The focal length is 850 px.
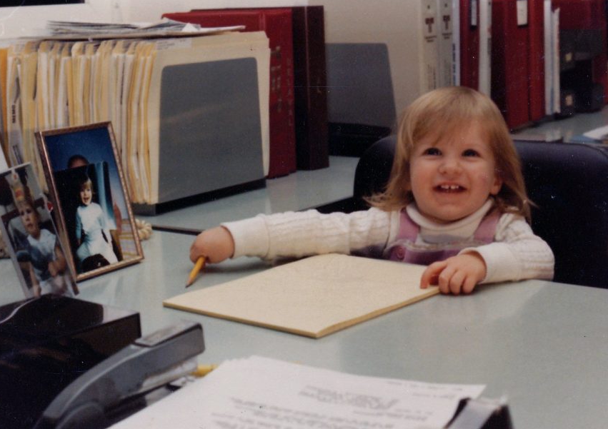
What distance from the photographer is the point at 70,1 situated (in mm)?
2043

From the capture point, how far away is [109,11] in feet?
7.02

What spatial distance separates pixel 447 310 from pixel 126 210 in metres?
0.55

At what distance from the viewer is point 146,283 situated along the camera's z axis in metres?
1.23

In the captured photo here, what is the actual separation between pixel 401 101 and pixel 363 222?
2.69ft

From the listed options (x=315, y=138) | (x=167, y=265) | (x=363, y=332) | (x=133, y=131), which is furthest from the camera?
(x=315, y=138)

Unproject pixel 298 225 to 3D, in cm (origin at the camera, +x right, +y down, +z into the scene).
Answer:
(-1, 2, 138)

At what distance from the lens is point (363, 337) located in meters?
0.97

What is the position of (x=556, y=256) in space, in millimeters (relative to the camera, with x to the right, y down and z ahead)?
(421, 70, 1420)

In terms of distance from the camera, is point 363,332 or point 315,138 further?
point 315,138

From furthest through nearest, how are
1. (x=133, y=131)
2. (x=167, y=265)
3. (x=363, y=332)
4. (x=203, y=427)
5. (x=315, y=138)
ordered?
(x=315, y=138), (x=133, y=131), (x=167, y=265), (x=363, y=332), (x=203, y=427)

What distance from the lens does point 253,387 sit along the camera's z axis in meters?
0.76

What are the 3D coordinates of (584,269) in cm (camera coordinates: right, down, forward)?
(46, 9, 139)

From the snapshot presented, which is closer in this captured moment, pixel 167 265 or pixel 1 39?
pixel 167 265

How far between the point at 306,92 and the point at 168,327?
1354 mm

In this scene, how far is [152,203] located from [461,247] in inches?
23.7

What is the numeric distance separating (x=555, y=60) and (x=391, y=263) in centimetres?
172

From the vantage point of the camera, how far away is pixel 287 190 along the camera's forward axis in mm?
1870

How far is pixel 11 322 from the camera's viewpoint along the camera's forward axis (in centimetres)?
82

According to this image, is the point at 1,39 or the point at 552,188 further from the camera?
the point at 1,39

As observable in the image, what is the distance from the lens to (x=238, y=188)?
1.86m

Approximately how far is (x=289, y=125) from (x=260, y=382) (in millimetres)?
1323

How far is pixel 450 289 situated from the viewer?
1128 millimetres
